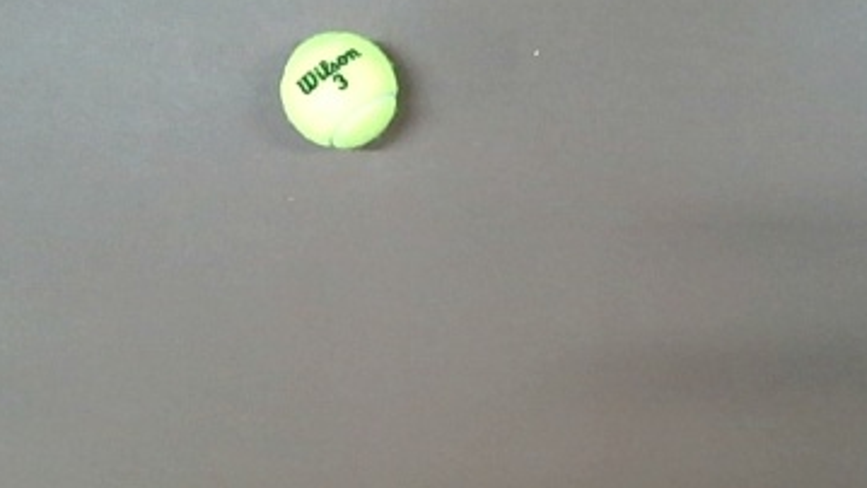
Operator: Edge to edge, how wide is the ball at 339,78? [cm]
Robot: 6.7
